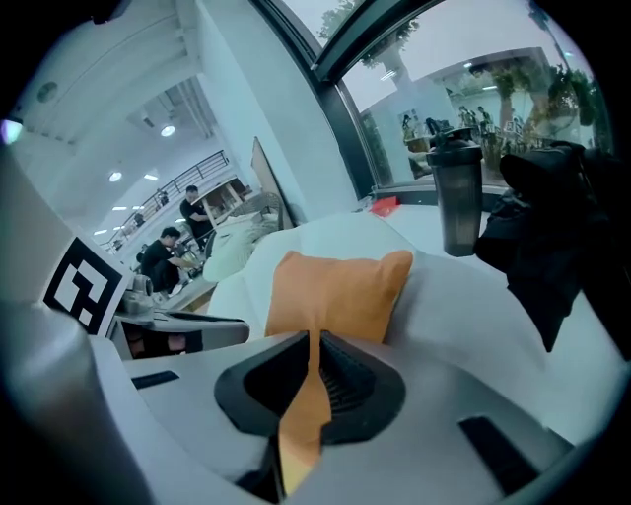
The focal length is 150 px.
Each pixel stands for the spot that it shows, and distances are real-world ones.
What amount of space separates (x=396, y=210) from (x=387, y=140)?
47.8cm

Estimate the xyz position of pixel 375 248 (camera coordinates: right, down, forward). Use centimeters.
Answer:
(9.2, -1.5, 22.1)

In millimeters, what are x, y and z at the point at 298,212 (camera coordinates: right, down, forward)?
(-98, -252, 806)

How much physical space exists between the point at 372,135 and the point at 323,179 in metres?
0.36

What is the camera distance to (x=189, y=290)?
4.748 ft

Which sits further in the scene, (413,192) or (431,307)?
(413,192)

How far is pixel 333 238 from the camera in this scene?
10.87 inches

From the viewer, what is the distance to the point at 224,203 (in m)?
1.72

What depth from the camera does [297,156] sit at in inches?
20.53

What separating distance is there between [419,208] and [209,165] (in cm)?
717.3

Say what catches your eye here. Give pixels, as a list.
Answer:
- orange cushion (335, 291)
- dark bottle (458, 198)

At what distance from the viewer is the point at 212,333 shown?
11.1 cm

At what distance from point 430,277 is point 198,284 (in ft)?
6.61

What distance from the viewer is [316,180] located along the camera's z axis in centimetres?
58.3

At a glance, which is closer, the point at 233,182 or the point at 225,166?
the point at 233,182

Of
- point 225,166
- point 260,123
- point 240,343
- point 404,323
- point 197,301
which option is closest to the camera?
point 240,343

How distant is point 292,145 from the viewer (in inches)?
19.71

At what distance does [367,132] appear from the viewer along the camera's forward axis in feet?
1.87
